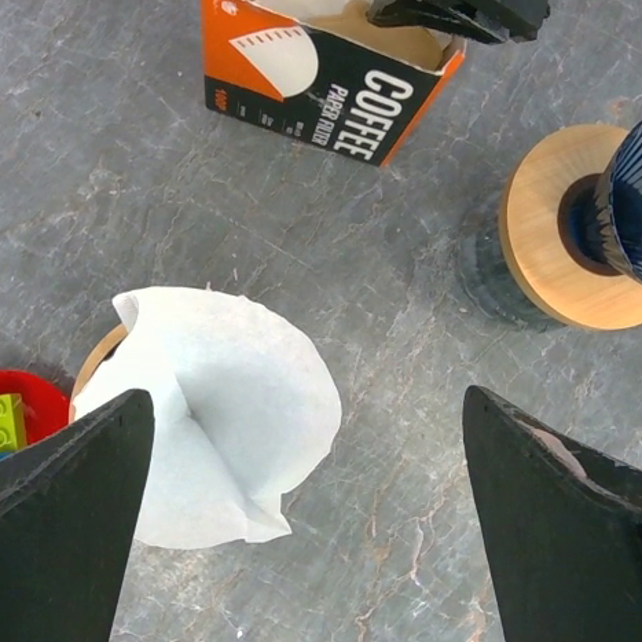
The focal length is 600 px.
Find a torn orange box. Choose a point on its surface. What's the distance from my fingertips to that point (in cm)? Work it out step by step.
Where the fingertips would meet: at (305, 402), depth: about 14.9 cm
Torn orange box: at (305, 84), depth: about 34.9 cm
Ahead = object depth - fingertip depth = 34.9 - 14.9 = 20.0 cm
Right of the fingertips: about -0.2 cm
Down from the fingertips: about -16.2 cm
Straight-line distance = sqrt(ahead^2 + right^2 + down^2) = sqrt(20.0^2 + (-0.2)^2 + (-16.2)^2) = 25.7 cm
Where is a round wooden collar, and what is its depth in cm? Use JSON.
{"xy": [580, 292], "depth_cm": 33.0}
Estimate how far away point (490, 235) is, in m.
0.407
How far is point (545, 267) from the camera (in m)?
0.328
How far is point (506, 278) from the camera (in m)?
0.378
